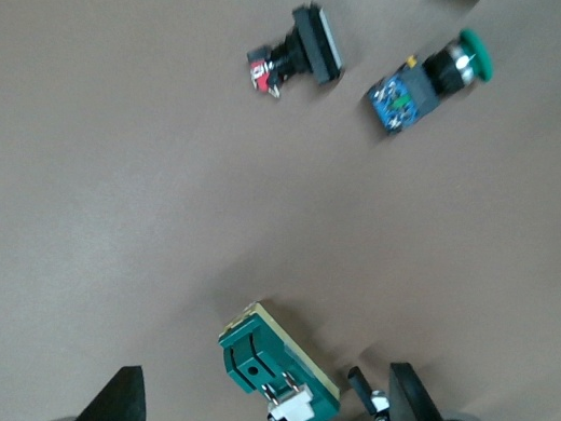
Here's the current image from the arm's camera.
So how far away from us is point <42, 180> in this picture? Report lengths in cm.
It's 35.4 centimetres away.

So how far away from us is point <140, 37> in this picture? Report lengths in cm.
It's 31.1 centimetres away.

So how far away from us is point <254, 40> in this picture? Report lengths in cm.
It's 30.3 centimetres away.

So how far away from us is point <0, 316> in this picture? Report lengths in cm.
It's 40.1 centimetres away.

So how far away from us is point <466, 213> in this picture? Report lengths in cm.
It's 32.5 centimetres away.

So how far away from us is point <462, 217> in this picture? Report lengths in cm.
It's 32.7 centimetres away.

